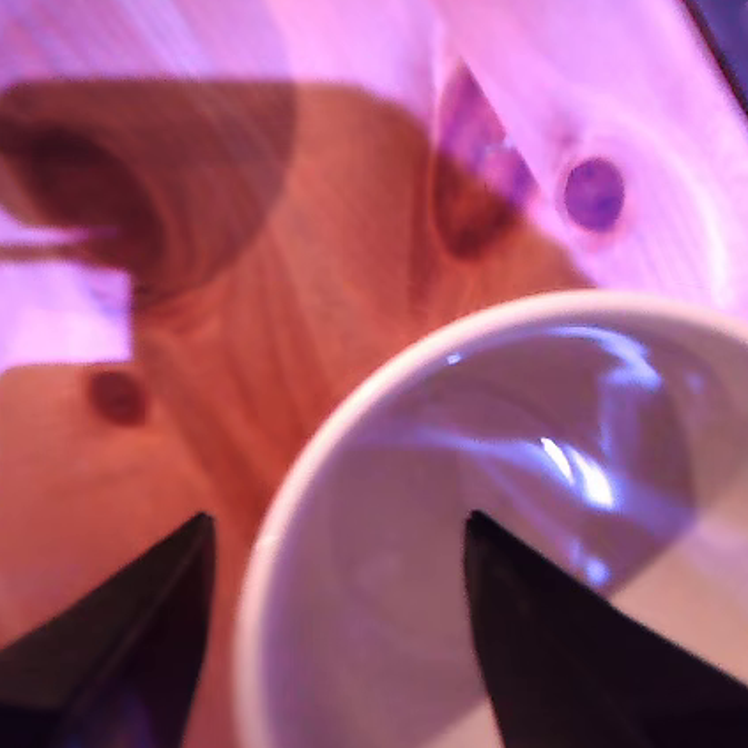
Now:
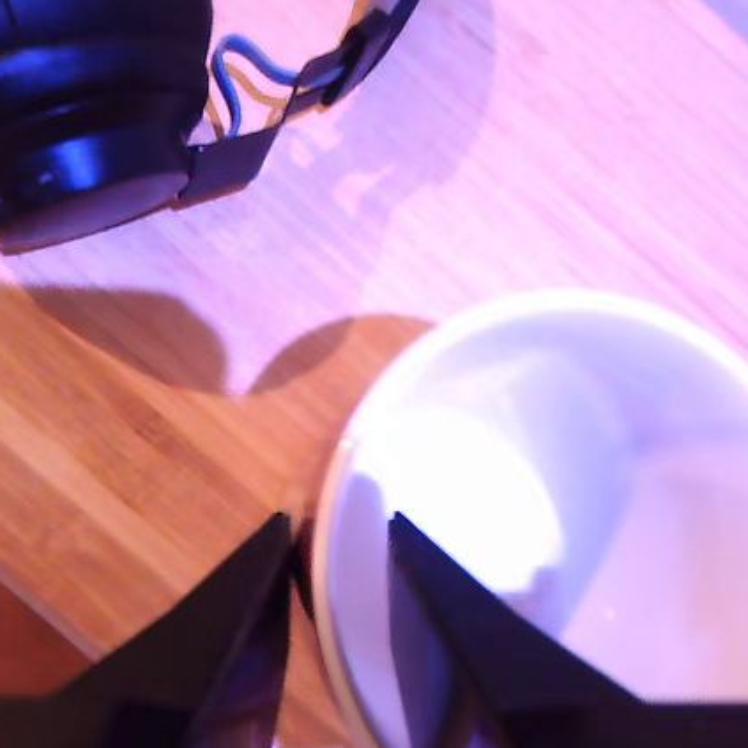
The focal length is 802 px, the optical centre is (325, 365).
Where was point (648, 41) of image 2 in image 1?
out of view
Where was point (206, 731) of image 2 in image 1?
on the gripper
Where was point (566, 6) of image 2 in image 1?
out of view
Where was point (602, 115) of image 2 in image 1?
out of view
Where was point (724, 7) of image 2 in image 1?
out of view
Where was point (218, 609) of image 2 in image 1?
on the gripper
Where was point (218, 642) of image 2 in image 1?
on the gripper
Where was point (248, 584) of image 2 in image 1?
on the gripper
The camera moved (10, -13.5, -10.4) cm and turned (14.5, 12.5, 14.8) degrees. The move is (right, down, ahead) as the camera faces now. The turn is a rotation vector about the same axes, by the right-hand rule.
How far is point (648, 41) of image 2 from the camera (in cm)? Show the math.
Same point in image 1: out of view, so can't triangulate
Depth by eye ≈ 26.5 cm
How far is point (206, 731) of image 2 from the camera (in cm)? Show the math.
Same point in image 1: it moves with the camera, so can't triangulate
Depth by eye ≈ 7.9 cm
